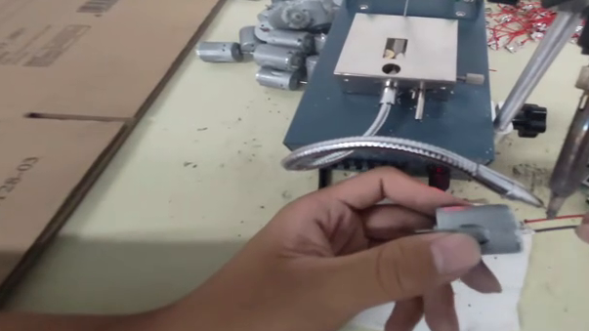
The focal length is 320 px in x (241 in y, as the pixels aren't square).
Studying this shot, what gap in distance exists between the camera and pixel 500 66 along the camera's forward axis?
23.6 centimetres

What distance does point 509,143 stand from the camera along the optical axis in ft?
0.689

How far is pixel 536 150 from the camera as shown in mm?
202

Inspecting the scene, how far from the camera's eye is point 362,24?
0.551ft

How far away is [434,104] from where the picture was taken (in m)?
0.164

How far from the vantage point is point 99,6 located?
36.7 cm

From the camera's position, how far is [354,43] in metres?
0.164

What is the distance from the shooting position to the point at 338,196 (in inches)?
6.12

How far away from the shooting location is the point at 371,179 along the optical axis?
15.4 cm
